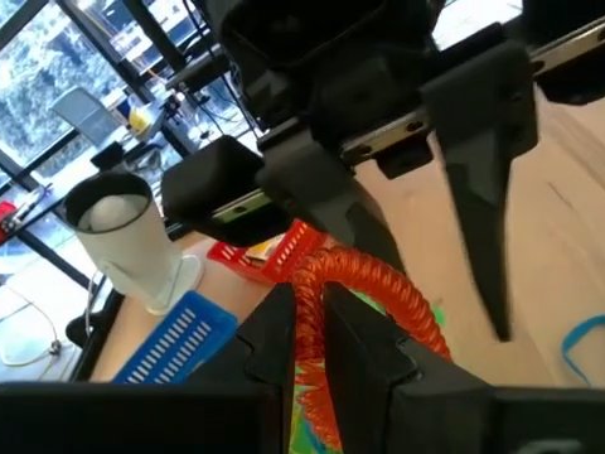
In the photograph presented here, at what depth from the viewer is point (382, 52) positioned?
0.135 m

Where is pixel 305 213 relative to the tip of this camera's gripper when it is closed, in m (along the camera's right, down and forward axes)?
(0.000, -0.025, 0.038)

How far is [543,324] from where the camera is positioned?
0.932 feet

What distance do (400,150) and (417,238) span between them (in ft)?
0.790

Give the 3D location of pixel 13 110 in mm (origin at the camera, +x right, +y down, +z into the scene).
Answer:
(-2384, -964, 3153)

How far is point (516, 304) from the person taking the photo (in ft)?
0.997

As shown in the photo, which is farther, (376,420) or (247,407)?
(376,420)

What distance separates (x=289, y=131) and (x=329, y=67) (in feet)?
0.087

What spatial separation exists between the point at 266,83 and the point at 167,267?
0.450 meters

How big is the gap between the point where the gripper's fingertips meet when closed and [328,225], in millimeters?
38

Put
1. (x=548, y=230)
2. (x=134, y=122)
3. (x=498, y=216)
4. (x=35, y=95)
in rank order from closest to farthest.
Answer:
(x=498, y=216)
(x=548, y=230)
(x=134, y=122)
(x=35, y=95)

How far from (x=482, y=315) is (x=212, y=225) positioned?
22.6 cm

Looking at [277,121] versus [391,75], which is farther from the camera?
[277,121]

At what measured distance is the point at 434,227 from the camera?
15.78 inches

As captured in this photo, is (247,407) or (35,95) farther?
(35,95)

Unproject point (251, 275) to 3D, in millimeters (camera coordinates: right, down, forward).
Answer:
(-59, 56, 465)

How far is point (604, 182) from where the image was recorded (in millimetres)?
338

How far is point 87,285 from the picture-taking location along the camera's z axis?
2903 mm

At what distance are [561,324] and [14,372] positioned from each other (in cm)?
333.7

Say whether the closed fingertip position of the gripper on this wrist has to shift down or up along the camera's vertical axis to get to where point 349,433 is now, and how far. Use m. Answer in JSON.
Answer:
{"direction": "down", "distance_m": 0.020}

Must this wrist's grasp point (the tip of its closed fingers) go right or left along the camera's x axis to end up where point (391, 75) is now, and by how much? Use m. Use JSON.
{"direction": "right", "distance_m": 0.028}

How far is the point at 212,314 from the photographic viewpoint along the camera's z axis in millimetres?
443

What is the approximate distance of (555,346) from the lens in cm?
27.1

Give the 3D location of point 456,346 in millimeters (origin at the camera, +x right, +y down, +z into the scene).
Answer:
(111, 86, 304)

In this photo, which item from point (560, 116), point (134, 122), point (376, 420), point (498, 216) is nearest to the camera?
point (376, 420)

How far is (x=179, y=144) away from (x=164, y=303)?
73.04 inches

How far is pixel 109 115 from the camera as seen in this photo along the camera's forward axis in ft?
9.385
